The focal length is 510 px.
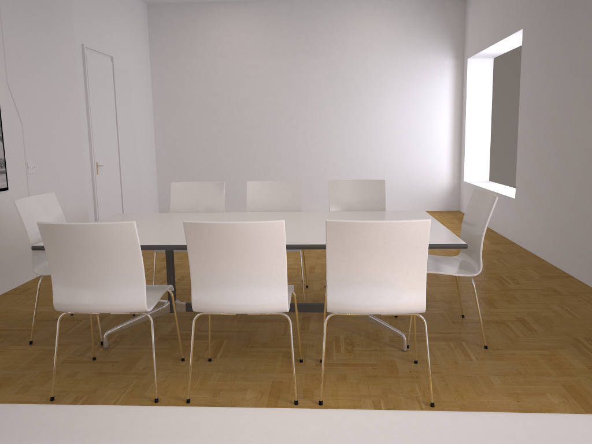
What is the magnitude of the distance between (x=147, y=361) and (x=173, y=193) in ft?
5.68

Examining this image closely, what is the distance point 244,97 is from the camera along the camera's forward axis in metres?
8.61

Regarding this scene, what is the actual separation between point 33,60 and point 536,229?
536cm

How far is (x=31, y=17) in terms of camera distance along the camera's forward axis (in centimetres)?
489

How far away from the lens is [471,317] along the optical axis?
3.67 metres

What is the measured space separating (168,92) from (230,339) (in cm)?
628

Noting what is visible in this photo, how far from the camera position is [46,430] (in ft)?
2.64

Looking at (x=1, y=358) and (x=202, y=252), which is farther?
(x=1, y=358)

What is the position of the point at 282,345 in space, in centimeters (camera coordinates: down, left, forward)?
(85, 8, 323)

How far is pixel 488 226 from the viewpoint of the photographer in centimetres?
708

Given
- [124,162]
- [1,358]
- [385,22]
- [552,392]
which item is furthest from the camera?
[385,22]

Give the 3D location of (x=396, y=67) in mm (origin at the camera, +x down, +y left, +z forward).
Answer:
(-2355, -1642, 8389)

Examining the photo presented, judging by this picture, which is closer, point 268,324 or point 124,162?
point 268,324

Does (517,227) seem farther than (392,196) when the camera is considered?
No

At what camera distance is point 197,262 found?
2.46m

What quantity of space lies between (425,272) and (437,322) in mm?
1310

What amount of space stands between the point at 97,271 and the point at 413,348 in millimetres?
1894

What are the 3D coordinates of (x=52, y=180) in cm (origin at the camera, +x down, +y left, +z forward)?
(-31, 249, 525)

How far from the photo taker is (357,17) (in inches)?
327

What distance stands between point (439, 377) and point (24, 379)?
2275mm

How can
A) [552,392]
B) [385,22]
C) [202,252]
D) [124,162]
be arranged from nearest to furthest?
[202,252], [552,392], [124,162], [385,22]

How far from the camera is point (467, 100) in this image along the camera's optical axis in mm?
8174

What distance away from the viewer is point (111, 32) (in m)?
7.09
